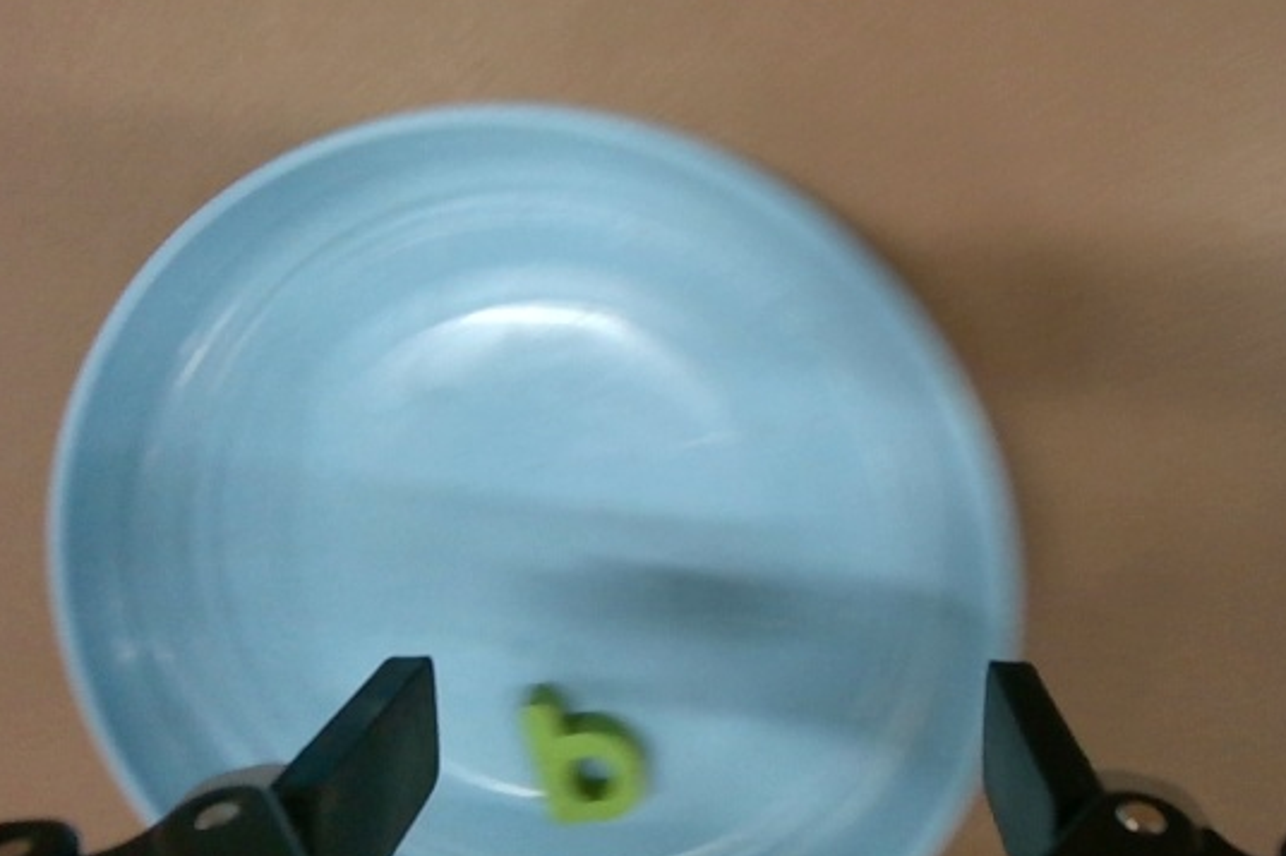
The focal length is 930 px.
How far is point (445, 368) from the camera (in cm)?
20.4
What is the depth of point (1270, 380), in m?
0.197
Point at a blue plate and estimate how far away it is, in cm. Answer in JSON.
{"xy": [281, 401], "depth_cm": 20.5}
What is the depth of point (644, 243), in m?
0.194
